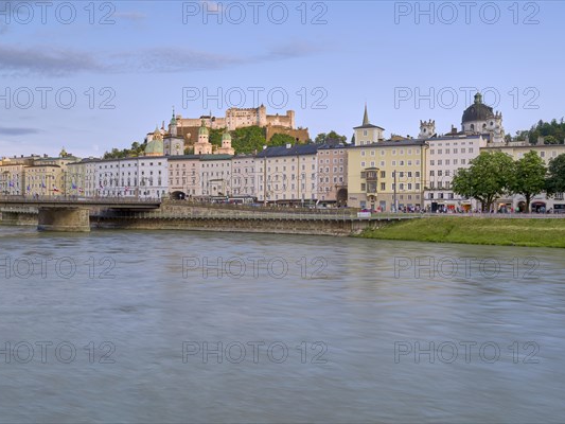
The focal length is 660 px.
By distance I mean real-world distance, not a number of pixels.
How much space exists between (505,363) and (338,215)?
60.1 meters

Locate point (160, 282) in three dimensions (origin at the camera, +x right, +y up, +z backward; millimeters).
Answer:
(-6457, -3735, -34818)

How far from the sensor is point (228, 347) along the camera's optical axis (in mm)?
20150

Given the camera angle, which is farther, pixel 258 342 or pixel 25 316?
pixel 25 316

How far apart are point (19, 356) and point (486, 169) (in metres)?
69.5

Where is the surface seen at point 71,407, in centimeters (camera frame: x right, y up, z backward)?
(-472, -437, -1471)

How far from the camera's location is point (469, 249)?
55.6m

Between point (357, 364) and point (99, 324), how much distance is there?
1005 centimetres

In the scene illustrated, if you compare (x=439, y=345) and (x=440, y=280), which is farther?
(x=440, y=280)

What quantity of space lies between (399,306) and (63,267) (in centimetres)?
2317

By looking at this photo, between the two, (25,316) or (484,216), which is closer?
(25,316)

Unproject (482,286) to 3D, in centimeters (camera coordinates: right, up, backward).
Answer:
(1018, -380, -3329)

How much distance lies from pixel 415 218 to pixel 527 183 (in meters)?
16.4

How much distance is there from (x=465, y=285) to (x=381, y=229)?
38877 mm

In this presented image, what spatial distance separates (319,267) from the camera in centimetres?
4180

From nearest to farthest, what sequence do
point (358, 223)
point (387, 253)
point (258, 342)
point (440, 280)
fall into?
1. point (258, 342)
2. point (440, 280)
3. point (387, 253)
4. point (358, 223)

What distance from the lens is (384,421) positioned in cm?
1393

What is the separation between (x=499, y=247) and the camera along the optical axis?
5792 centimetres

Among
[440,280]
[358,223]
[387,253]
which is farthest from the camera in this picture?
[358,223]

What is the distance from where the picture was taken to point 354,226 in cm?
7570

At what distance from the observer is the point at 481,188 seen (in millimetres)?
79052

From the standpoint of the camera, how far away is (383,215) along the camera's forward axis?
3053 inches

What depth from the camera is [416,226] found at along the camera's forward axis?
69.7m
